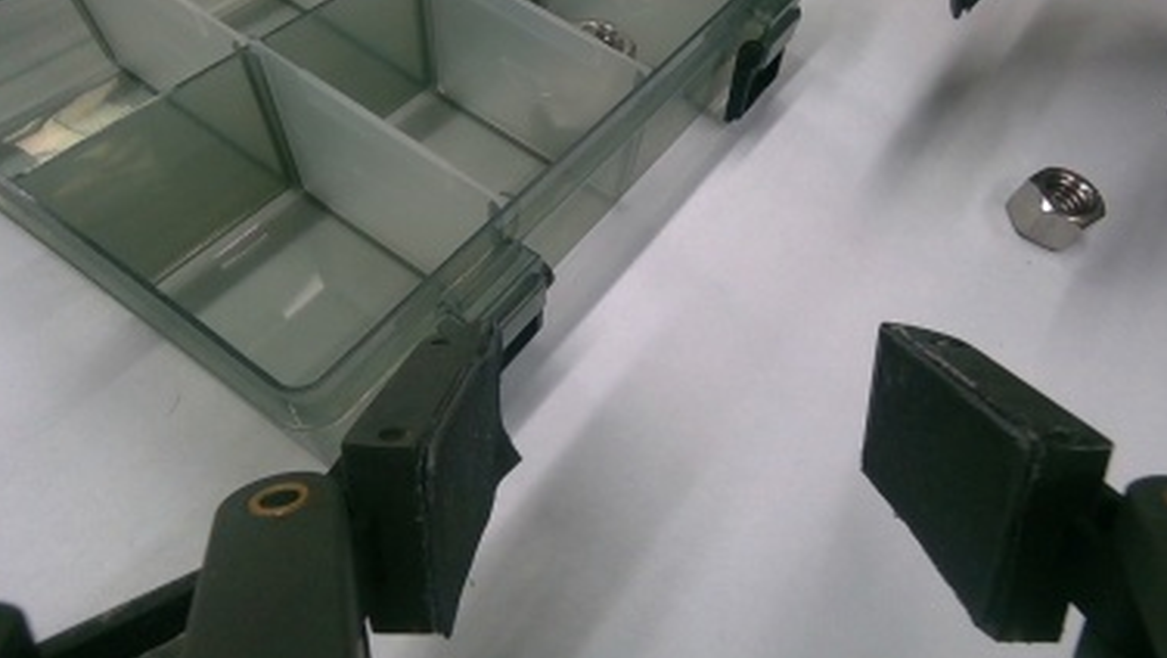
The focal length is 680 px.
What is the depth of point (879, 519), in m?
0.150
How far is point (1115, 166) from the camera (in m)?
0.221
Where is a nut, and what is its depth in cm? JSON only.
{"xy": [1053, 206], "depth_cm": 18.8}
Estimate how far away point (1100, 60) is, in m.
0.250
